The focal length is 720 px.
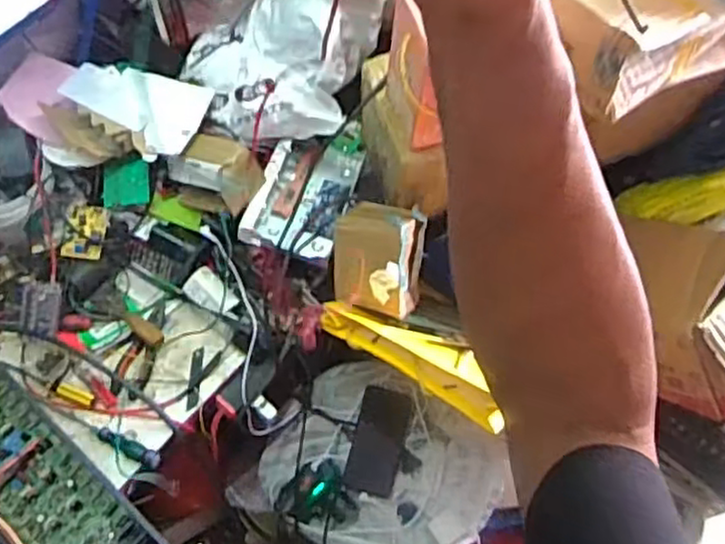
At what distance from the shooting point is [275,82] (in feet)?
3.480

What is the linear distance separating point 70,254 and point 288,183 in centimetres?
34.8

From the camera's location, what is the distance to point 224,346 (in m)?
1.051

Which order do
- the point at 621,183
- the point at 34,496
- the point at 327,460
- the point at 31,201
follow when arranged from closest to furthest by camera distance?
the point at 34,496, the point at 31,201, the point at 327,460, the point at 621,183

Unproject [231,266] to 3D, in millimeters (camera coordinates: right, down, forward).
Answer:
(-197, -8, 1064)

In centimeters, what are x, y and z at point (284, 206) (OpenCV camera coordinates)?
(-12.0, -9.9, 108.9)

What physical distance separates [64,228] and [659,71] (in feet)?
2.816

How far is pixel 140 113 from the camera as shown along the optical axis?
1.029 metres

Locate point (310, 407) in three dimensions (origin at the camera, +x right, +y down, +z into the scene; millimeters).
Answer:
(-83, 214, 1130)

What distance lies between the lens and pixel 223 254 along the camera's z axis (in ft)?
3.540

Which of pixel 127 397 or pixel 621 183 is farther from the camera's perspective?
pixel 621 183

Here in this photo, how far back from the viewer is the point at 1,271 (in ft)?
3.446

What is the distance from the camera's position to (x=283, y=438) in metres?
1.138

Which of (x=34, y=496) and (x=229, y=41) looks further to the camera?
(x=229, y=41)

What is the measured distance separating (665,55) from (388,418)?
627mm

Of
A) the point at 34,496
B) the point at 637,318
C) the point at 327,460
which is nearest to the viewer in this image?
the point at 637,318

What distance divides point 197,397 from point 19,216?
367 millimetres

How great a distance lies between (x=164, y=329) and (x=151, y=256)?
0.386 ft

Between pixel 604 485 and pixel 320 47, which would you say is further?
pixel 320 47

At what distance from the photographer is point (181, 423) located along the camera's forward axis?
99.7 cm

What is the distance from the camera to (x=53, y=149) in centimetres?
103.2

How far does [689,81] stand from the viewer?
101.2 cm

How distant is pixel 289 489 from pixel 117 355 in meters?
0.341
